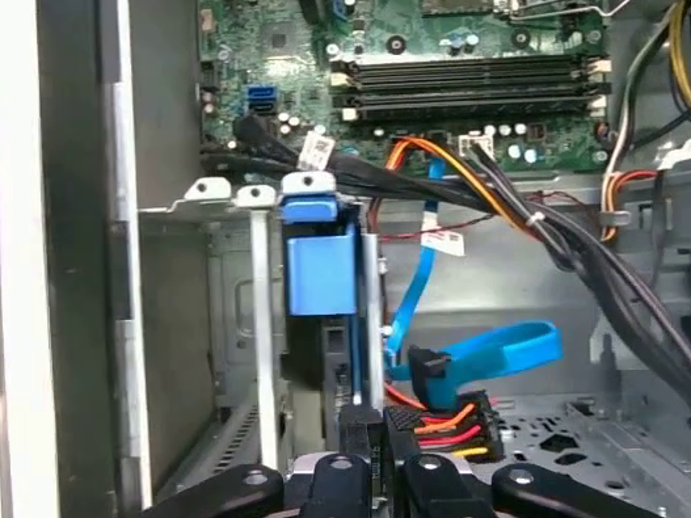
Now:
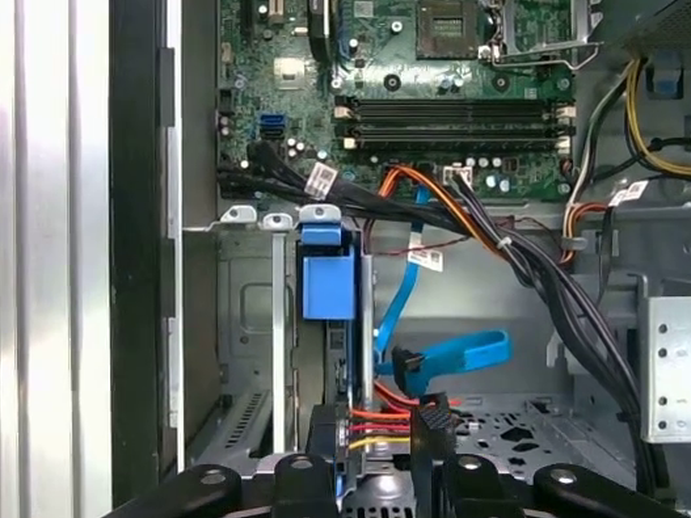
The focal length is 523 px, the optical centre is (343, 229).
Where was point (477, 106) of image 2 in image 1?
[495, 66]
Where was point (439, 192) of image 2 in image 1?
[456, 162]
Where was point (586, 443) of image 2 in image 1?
[642, 452]
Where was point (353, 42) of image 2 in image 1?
[349, 0]
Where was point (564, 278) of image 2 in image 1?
[610, 257]
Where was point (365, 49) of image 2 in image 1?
[363, 8]
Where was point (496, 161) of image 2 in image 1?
[519, 128]
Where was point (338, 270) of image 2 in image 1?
[334, 252]
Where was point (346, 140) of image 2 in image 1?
[346, 111]
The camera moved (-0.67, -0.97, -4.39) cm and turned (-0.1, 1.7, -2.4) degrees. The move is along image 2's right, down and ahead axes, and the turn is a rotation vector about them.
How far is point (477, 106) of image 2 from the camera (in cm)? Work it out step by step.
Match in image 1: (495, 66)
Lens distortion: small
Corrected for the turn = (495, 66) rotated by (0.1, -1.7, 2.4) degrees = (485, 72)
Parallax in y = 72 - 106 = -34 px
Pixels from centre = 72 - 229 = -157 px
Depth = (focal length * move down - pixels from centre * move ahead) / parallax = (523 * (-0.97) - (-157) * (-4.39)) / (-34) = (-507.31 - 689.23) / (-34) = -1196.54 / (-34) = 35.2 cm
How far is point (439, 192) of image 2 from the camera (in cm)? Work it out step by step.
Match in image 1: (456, 162)
Lens distortion: small
Corrected for the turn = (456, 162) rotated by (0.1, -1.7, 2.4) degrees = (443, 166)
Parallax in y = 166 - 192 = -26 px
Pixels from centre = 166 - 229 = -63 px
Depth = (focal length * move down - pixels from centre * move ahead) / parallax = (523 * (-0.97) - (-63) * (-4.39)) / (-26) = (-507.31 - 276.57) / (-26) = -783.88 / (-26) = 30.1 cm
